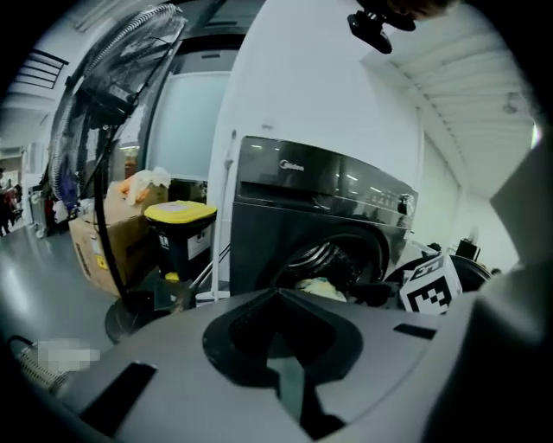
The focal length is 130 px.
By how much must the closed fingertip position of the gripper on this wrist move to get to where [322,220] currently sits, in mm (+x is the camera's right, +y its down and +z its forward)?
(93, -60, 160)

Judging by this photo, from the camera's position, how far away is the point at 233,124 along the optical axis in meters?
0.801

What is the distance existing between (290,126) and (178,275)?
53.81 inches

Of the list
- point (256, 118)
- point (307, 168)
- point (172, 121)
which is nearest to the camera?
point (307, 168)

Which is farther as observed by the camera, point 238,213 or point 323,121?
point 323,121

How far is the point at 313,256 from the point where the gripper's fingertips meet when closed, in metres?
0.770

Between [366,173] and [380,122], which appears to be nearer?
[366,173]

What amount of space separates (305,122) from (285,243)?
3.416 feet

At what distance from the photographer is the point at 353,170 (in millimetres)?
249

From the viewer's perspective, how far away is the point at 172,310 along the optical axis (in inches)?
19.53

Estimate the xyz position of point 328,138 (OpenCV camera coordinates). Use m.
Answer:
(0.439, -0.702, 0.918)

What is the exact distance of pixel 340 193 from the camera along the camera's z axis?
25.7cm

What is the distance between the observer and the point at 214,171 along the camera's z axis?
0.876m

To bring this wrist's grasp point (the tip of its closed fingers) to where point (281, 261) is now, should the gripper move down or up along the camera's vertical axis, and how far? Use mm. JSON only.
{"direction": "down", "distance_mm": 36}

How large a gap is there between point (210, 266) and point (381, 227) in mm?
817

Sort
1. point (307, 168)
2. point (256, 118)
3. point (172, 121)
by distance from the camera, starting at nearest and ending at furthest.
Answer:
point (307, 168)
point (256, 118)
point (172, 121)

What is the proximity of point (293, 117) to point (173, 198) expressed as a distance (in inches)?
58.67

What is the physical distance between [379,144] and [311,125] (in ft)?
2.502

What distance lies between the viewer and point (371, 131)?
3.056 feet

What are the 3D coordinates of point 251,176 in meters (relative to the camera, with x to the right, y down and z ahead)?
(-0.045, -0.090, 0.242)

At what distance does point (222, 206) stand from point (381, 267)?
0.643m

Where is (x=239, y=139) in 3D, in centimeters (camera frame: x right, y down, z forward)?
(-26.2, -61.5, 84.6)

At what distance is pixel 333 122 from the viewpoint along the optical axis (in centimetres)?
88.0

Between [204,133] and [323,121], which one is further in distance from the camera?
[204,133]

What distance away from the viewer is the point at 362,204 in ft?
0.883

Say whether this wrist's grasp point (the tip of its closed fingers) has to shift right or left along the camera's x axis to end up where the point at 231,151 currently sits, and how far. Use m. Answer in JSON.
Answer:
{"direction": "left", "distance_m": 0.180}

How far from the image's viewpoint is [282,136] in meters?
0.878
